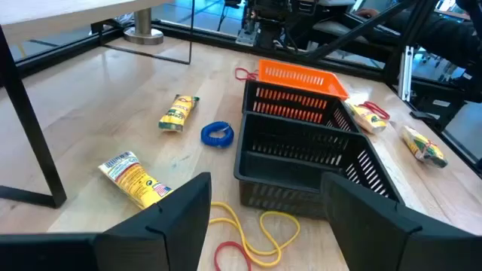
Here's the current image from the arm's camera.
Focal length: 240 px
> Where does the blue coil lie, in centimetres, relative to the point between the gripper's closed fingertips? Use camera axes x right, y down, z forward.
[-4.2, -3.5, 24.1]
